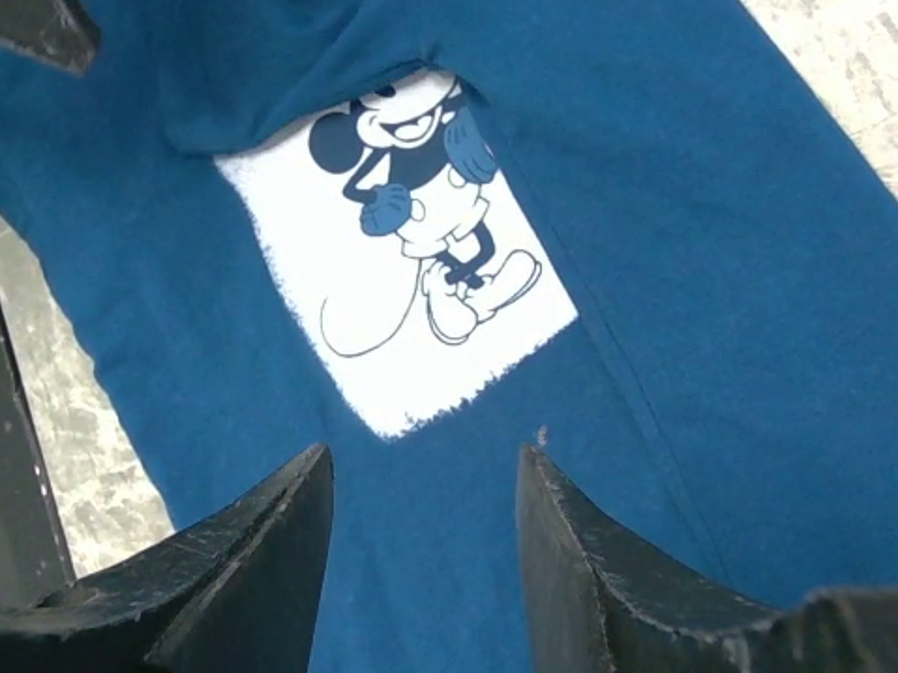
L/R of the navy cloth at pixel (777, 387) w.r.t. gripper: right
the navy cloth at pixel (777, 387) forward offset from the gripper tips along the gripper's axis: 71 millimeters
